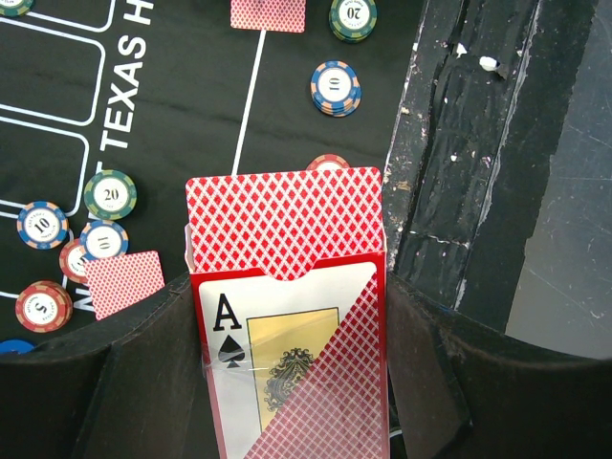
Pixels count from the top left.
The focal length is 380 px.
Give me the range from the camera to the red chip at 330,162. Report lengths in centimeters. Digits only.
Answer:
32.5
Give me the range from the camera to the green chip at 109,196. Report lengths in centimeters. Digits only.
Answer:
30.0
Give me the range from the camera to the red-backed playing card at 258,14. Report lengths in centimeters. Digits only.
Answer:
31.8
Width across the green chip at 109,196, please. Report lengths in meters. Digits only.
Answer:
0.041
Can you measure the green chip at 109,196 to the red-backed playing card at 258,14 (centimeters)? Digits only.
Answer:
19.8
